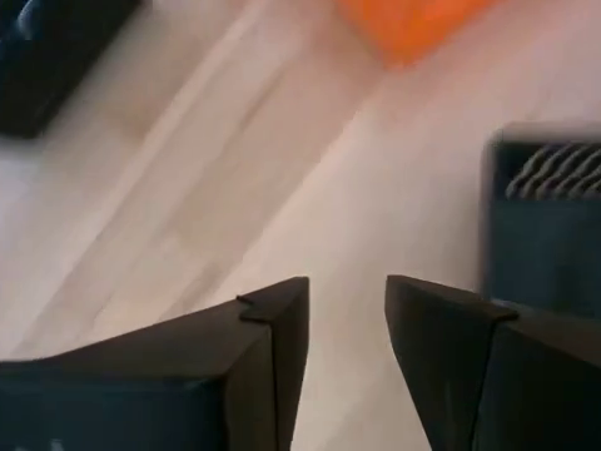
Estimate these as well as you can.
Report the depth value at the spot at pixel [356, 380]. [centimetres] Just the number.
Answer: 20.3
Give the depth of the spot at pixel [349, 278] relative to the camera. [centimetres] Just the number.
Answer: 21.3
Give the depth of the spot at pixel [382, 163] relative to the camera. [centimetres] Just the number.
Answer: 21.7
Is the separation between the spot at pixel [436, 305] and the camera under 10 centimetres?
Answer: yep
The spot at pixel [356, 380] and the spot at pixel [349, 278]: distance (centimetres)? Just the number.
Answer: 5.1
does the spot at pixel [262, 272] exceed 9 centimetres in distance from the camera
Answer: yep
